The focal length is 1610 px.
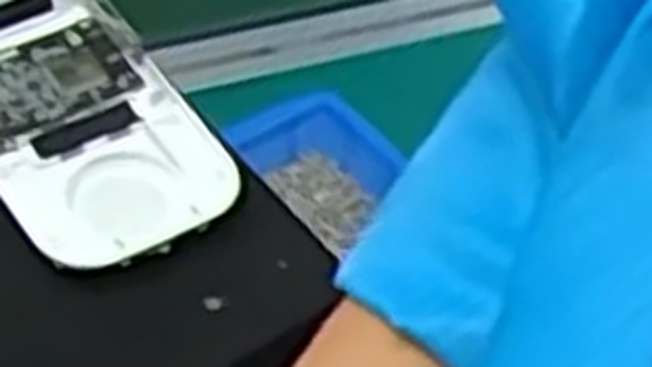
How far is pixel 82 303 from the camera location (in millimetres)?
718

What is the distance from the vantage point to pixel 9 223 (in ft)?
2.44

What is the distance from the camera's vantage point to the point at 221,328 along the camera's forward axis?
2.306 ft

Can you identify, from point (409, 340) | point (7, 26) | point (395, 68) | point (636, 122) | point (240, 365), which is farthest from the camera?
point (395, 68)

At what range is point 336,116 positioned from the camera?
875mm

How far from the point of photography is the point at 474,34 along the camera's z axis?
40.81 inches

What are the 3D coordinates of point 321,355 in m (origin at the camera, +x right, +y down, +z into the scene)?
(-0.001, 0.042, 0.392)

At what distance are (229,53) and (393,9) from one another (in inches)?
4.30

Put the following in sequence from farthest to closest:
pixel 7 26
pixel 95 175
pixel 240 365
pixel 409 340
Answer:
pixel 7 26, pixel 95 175, pixel 240 365, pixel 409 340

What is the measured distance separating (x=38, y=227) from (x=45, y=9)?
170mm

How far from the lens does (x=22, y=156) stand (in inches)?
30.44

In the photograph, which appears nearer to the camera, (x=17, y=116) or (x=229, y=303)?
(x=229, y=303)

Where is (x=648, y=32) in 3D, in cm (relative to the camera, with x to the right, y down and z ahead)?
(5.1, -2.4, 25.4)

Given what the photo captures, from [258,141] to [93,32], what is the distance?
105mm

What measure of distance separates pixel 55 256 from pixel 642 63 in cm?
50.0

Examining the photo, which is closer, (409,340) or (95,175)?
(409,340)

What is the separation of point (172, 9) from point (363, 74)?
0.33m

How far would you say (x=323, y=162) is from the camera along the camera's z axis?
88.4cm

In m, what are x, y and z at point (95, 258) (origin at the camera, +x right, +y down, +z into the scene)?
(-0.104, 0.034, 0.723)

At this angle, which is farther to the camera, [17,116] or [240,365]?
[17,116]

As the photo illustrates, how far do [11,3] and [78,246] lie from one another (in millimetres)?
189

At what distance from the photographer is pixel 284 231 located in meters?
0.75

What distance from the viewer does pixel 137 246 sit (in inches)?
28.55
